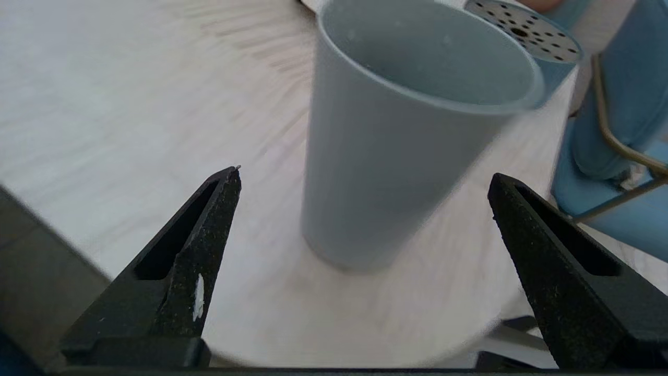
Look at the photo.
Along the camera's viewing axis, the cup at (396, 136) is 11.1 cm out.
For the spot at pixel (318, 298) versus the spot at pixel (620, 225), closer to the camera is the spot at pixel (318, 298).
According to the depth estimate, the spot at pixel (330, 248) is 18.4 cm from the camera.
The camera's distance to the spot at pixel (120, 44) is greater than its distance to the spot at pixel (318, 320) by 13.8 cm.
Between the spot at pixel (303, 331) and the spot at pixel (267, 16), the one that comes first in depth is the spot at pixel (303, 331).
